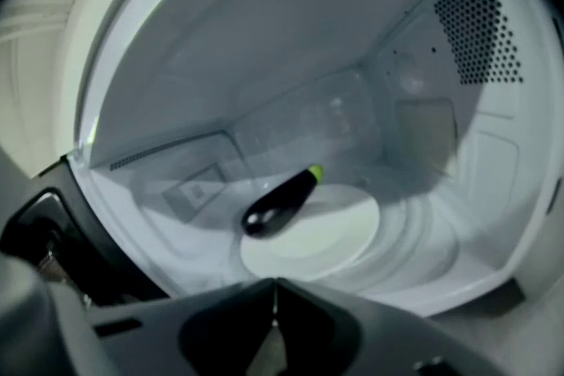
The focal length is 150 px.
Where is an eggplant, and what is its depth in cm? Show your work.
Pixel: (275, 209)
Endpoints: (276, 188), (294, 215)
Apparent size = sqrt((294 - 276)**2 + (215 - 188)**2) = 32 px
True size ~ 3.9 cm
Depth = focal length * true size / apparent size = 150 * 3.9 / 32 = 18.3 cm
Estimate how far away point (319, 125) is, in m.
0.247
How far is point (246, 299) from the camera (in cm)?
7.1
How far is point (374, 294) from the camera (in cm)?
8.1
